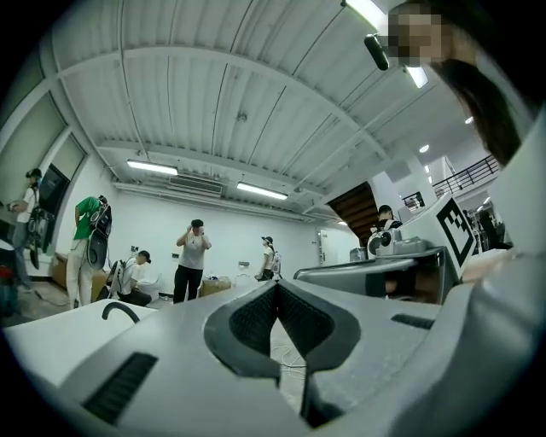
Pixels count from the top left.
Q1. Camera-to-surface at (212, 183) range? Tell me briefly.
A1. Around 9.4 feet.

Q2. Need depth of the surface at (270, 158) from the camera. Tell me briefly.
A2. 7.8 feet, roughly.

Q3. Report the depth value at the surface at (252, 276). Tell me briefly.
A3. 11.1 feet, roughly.

